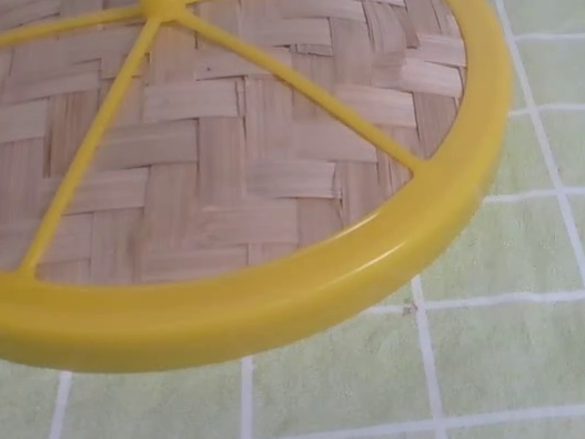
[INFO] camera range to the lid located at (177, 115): 11.9 inches
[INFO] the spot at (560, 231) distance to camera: 11.8 inches
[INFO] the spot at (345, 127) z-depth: 11.7 inches
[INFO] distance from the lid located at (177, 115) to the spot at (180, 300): 2.6 inches
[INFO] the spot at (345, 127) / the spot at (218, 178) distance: 1.6 inches
